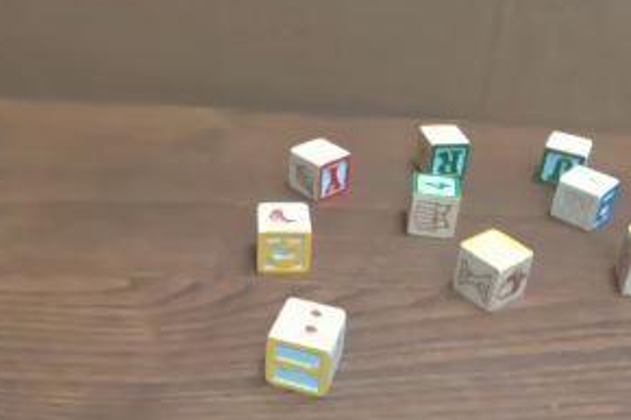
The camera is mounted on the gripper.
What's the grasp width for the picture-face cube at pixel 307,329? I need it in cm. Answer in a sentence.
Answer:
Edge to edge, the picture-face cube at pixel 307,329 spans 3.3 cm.
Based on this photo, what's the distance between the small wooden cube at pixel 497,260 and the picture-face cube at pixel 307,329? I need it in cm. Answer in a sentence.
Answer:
The real-world distance between the small wooden cube at pixel 497,260 and the picture-face cube at pixel 307,329 is approximately 12.1 cm.
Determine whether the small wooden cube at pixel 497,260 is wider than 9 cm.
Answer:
no
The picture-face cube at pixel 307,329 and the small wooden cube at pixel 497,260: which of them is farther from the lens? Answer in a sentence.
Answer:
Of the picture-face cube at pixel 307,329 and the small wooden cube at pixel 497,260, the camera is farther from the small wooden cube.
